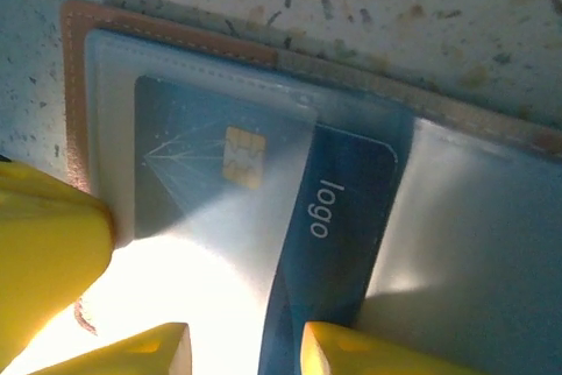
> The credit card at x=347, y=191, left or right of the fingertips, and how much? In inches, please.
Right: 0.7 in.
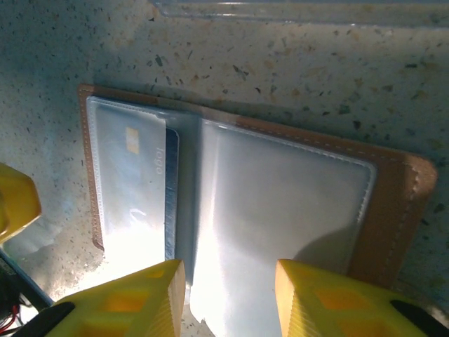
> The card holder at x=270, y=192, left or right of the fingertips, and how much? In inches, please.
Right: 0.5 in.
